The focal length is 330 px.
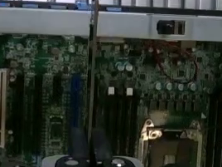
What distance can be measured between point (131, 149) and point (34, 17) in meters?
0.233

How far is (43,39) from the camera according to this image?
14.11 inches

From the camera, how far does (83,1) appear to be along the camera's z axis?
37.5 centimetres

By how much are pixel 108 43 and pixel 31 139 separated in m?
0.140

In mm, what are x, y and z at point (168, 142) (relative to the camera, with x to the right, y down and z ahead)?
(66, 68, 407)

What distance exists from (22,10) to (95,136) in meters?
0.106

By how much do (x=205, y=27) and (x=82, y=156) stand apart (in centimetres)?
15.0

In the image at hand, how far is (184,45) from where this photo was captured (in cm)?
36.2

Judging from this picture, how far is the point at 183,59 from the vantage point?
15.48 inches

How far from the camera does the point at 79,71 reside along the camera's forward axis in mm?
372

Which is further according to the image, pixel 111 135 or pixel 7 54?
pixel 111 135

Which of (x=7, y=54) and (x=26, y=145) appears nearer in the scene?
(x=7, y=54)

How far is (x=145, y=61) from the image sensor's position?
0.384m

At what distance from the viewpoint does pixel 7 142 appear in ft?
1.204

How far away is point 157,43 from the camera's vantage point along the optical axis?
38.0cm

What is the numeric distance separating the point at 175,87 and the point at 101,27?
0.200 meters

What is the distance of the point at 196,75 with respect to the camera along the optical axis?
15.73 inches

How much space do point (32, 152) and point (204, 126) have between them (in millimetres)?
204

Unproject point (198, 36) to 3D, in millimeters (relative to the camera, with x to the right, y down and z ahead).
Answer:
(59, -32, 233)

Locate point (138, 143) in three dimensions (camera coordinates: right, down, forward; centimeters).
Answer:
(3.0, 6.8, 39.7)
